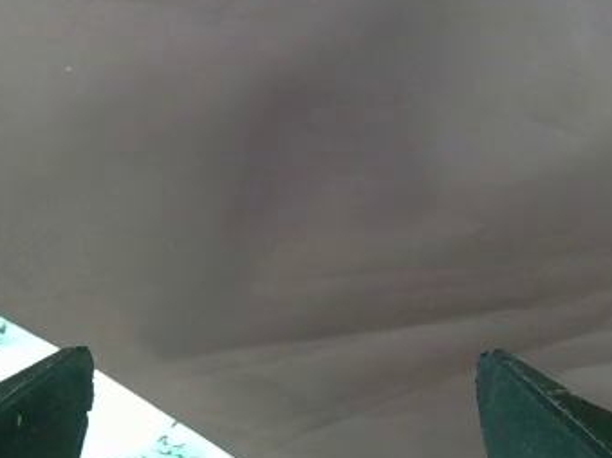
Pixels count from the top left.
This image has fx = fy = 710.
A string stretched from the spot at [360, 370] to the spot at [284, 240] would measure 5 cm.
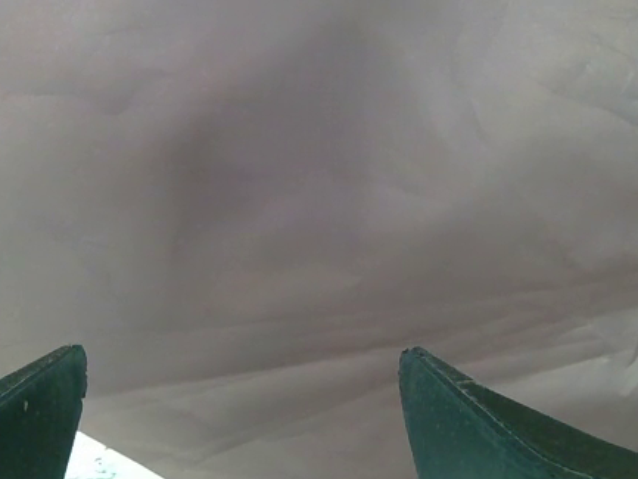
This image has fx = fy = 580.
A string stretched from the spot at [361, 90] to the spot at [237, 385] would measure 12 cm.
